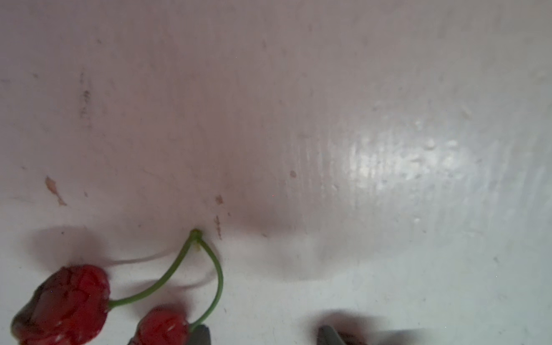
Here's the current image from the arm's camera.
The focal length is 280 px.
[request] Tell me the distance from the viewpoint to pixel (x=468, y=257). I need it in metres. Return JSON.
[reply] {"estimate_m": 0.103}
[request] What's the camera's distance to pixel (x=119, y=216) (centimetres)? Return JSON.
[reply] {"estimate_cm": 9.7}
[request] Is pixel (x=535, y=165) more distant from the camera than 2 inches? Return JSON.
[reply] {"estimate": true}
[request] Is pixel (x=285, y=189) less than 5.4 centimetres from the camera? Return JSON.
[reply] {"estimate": false}
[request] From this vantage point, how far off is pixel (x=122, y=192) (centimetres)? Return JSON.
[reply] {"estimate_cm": 9.2}
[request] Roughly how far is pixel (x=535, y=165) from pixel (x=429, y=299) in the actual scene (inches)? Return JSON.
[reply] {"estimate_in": 2.3}
